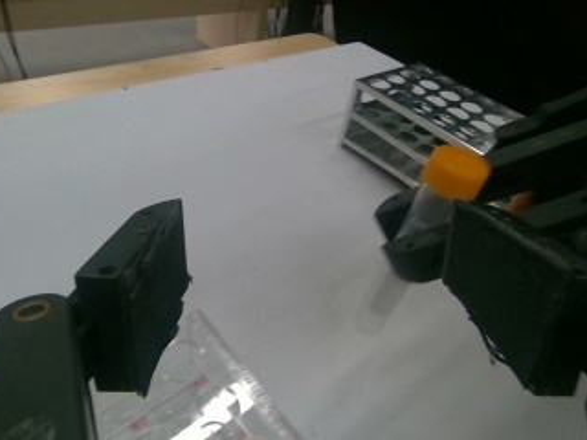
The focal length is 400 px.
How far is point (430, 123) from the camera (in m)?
0.32
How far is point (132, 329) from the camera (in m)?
0.07
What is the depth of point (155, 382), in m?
0.15
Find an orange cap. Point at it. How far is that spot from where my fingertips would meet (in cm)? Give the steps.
Where the fingertips would meet: pixel (310, 227), depth ≈ 11.2 cm
Orange cap: pixel (457, 169), depth ≈ 13.8 cm
Ahead = object depth - fingertip depth = 13.8 - 11.2 = 2.6 cm
Right of the fingertips ≈ 5.4 cm
Down from the fingertips ≈ -2.0 cm
Distance = √(ahead² + right² + down²) = √(2.6² + 5.4² + (-2.0)²) = 6.3 cm
